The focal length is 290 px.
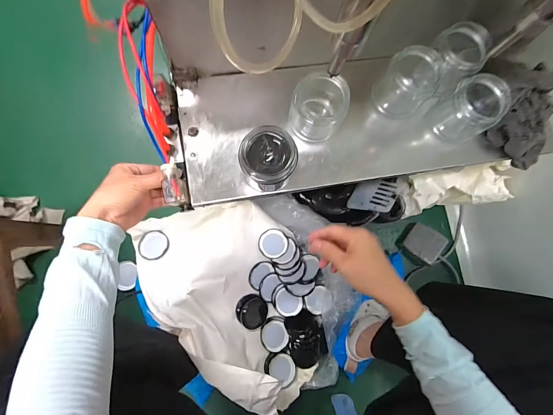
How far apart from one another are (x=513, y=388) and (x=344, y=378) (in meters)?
0.339

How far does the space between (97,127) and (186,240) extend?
344mm

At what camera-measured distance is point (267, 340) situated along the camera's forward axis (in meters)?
0.621

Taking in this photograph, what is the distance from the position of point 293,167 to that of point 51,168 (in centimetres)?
62.9

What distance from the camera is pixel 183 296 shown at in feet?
1.830

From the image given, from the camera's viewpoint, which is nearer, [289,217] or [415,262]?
[289,217]

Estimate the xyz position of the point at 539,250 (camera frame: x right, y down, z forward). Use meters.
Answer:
(0.472, 0.077, 0.525)

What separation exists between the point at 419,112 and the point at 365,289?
263 millimetres

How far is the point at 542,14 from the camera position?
0.240m

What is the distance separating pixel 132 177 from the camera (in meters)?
0.343

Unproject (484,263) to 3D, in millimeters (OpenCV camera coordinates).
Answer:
(464, 124, 652)

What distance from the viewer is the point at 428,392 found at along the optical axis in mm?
301

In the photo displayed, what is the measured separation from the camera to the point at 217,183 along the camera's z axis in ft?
1.221

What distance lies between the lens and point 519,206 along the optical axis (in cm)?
56.0

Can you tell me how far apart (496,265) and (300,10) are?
0.663 meters

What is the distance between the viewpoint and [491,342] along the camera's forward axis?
1.375 ft

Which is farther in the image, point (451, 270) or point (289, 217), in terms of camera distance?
point (451, 270)

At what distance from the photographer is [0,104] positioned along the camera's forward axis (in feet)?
2.151

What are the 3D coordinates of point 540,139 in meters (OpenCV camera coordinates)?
(0.342, -0.088, 0.379)

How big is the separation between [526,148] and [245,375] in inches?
20.79

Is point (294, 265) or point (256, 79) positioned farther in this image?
point (294, 265)

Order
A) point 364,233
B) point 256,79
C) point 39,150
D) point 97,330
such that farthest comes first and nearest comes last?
1. point 39,150
2. point 256,79
3. point 364,233
4. point 97,330

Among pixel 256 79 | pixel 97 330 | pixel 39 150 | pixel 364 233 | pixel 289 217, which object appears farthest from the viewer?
pixel 39 150
